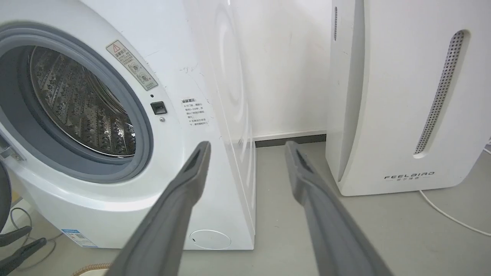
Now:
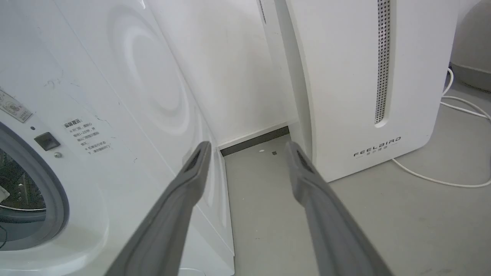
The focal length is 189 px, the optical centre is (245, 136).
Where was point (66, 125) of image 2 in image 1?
[183, 101]
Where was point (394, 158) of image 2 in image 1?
[422, 190]
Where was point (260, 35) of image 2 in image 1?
[322, 45]
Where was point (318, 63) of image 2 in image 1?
[378, 89]
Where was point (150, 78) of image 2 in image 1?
[228, 70]
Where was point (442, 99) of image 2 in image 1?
[486, 146]
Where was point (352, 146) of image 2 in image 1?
[385, 169]
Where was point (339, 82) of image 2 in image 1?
[392, 109]
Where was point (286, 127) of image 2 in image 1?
[324, 135]
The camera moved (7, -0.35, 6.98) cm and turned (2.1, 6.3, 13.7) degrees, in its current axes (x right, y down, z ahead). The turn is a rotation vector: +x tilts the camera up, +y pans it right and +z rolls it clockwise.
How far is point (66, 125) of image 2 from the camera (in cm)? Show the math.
Match in image 1: (183, 101)
Lens distortion: too large to triangulate
Estimated depth ≈ 20.9 cm
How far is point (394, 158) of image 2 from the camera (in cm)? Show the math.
Match in image 1: (422, 190)
Lens distortion: too large to triangulate
Estimated depth ≈ 60.0 cm
